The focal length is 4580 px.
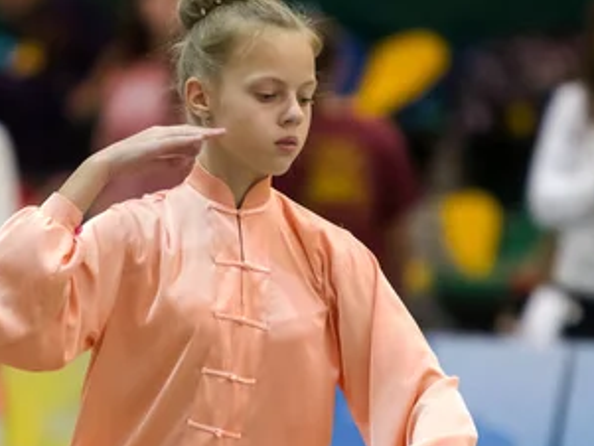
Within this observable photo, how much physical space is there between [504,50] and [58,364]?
8.99m

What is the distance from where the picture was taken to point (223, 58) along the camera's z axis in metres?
7.86

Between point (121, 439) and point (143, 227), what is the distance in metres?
0.37

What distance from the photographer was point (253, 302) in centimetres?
793

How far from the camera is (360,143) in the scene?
539 inches

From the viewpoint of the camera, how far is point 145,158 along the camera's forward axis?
25.1ft

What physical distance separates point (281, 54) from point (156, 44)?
243 inches

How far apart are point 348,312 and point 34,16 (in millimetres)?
9174

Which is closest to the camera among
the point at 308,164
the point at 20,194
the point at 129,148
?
the point at 129,148

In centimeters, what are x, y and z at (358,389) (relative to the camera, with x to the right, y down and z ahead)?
(11, 29, 801)

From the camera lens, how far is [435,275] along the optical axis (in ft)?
55.8

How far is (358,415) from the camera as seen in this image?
8.06m

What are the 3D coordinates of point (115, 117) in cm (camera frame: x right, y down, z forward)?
(-56, -32, 1408)

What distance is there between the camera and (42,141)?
631 inches

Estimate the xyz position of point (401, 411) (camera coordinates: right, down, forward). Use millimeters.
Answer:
(178, 321, 7808)

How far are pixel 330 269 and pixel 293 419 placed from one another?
0.28m

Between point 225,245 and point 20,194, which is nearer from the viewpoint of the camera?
point 225,245

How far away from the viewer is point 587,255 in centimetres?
1296

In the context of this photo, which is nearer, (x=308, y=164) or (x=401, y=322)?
(x=401, y=322)

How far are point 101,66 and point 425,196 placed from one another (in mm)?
1474

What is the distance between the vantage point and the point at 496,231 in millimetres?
16814

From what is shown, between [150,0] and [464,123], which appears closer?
[150,0]

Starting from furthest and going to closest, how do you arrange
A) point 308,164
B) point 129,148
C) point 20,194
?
point 20,194
point 308,164
point 129,148
